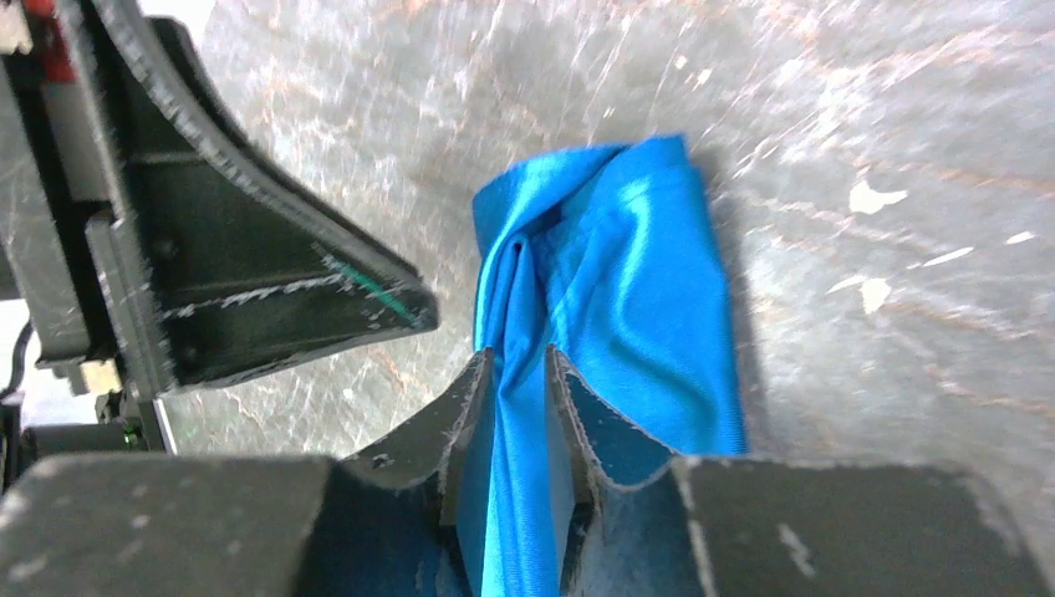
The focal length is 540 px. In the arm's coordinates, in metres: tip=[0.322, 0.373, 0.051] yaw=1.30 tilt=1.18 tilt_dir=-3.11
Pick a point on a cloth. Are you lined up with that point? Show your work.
Cloth: pixel (602, 279)
Where the gripper would land if lowered straight down: (592, 369)
Gap right in the picture ≈ 0.014 m
Gap up in the picture ≈ 0.026 m
Picture right, in the arm's axes = (cos(yaw), sin(yaw)) = (cos(1.30), sin(1.30)) = (0.267, 0.964)
Picture up, in the arm's axes = (-sin(yaw), cos(yaw)) = (-0.964, 0.267)
Move = gap right × picture right + gap up × picture up = 0.014 × (0.267, 0.964) + 0.026 × (-0.964, 0.267) = (-0.021, 0.020) m
Goal = tip + move = (0.322, 0.373) + (-0.021, 0.020) = (0.301, 0.393) m
Length of the move = √((-0.021)² + 0.020²) = 0.029 m
Lined up (within 0.02 m)? 0.029 ≥ 0.02, so no
